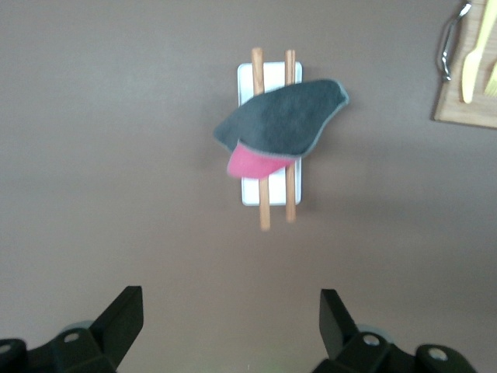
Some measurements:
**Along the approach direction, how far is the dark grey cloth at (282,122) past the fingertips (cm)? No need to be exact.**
25

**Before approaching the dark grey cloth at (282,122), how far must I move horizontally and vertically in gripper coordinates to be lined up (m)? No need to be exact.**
right: 0.05, up: 0.13

